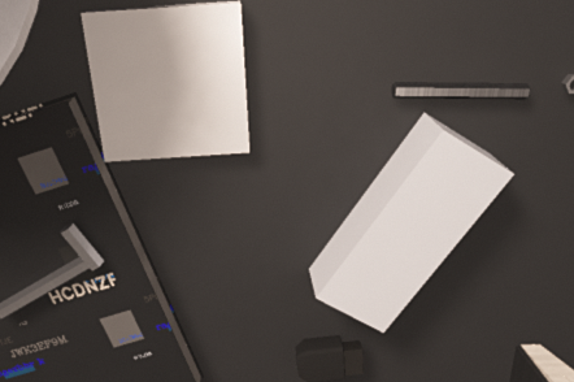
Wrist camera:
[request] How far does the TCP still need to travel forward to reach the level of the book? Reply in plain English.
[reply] Around 0.219 m to go.
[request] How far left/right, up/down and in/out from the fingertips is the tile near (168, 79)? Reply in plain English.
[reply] 0.028 m to the left, 0.006 m up and 0.224 m forward to get there.
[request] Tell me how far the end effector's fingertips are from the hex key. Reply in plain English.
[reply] I estimate 0.252 m.
